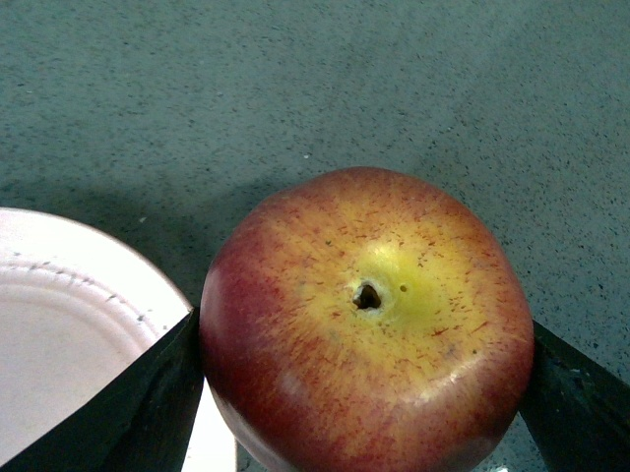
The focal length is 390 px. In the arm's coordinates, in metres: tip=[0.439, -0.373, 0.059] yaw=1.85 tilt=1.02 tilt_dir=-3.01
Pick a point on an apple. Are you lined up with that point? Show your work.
Apple: pixel (366, 329)
Spot straight below the gripper: (348, 324)
Offset right in the image ≈ -0.006 m (measured in the arm's xy plane; from this camera angle, the point appears right of the landing spot)
Offset up in the image ≈ -0.009 m
Image right, in the arm's axes = (cos(yaw), sin(yaw)) = (cos(1.85), sin(1.85)) = (-0.276, 0.961)
Image up, in the arm's axes = (-sin(yaw), cos(yaw)) = (-0.961, -0.276)
Move = offset right · image right + offset up · image up = -0.006 · (-0.276, 0.961) + (-0.009) · (-0.961, -0.276) = (0.010, -0.003) m
Target = tip + move = (0.439, -0.373) + (0.010, -0.003) = (0.449, -0.376) m
Length of the move = √(0.010² + (-0.003)²) = 0.010 m
Lined up (within 0.02 m)? 0.010 < 0.02, so yes
